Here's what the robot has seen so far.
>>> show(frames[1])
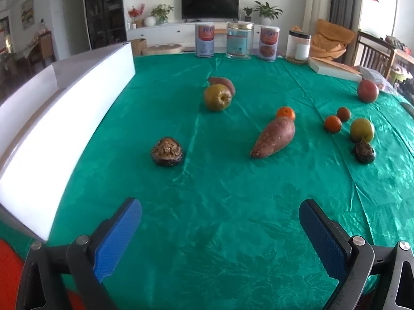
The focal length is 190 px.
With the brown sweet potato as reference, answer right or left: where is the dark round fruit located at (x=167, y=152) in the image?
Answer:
Left
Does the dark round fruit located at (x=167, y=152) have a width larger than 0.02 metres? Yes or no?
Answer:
Yes
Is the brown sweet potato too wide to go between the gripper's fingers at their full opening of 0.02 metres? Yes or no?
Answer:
Yes
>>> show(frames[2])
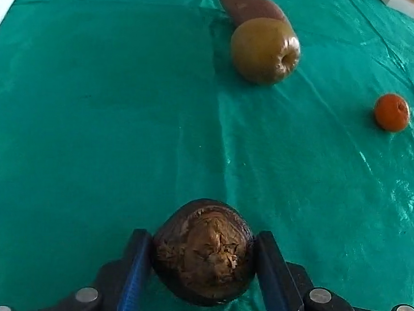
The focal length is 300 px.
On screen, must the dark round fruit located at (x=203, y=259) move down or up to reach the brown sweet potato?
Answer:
Up
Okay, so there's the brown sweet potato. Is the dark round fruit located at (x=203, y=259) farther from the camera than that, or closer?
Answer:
Closer
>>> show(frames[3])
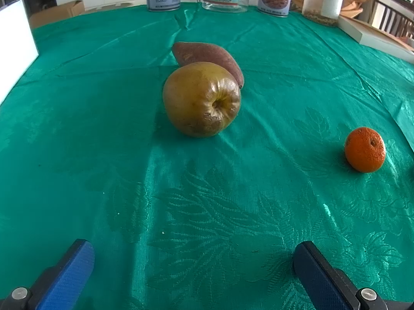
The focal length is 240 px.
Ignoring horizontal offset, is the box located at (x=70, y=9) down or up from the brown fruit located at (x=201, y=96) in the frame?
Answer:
Up
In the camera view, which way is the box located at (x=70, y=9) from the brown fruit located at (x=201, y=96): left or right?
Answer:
Left
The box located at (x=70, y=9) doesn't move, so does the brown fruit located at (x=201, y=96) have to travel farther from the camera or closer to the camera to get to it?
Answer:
Farther
